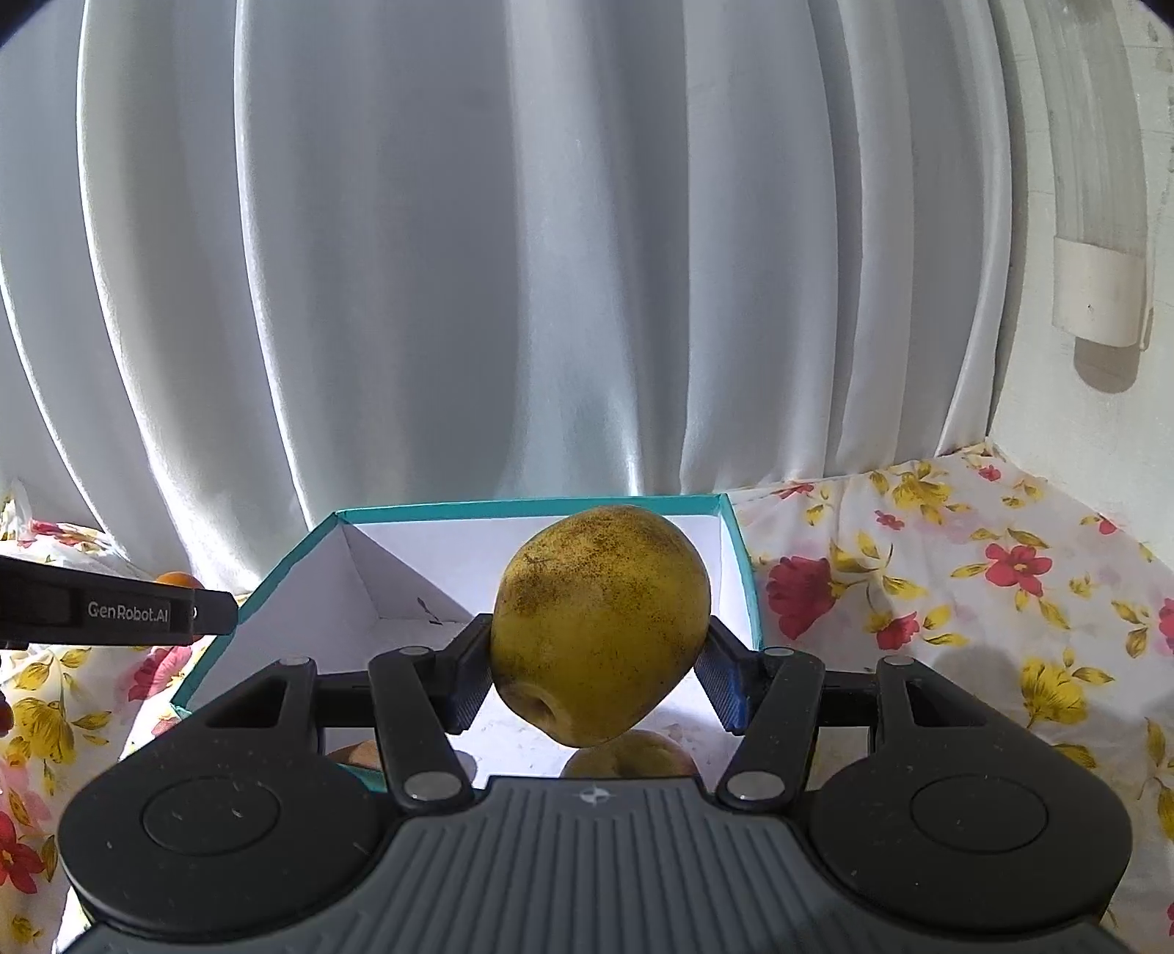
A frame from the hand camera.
Of the floral cloth at (954, 588) and the speckled yellow pear at (599, 621), the one in front from the camera's view is the speckled yellow pear.
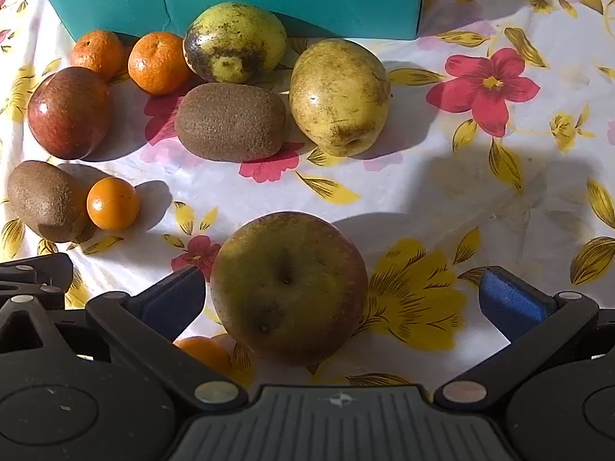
Of the greenish apple at (288, 291) and the floral cloth at (532, 184), the one in front from the camera's view is the greenish apple.
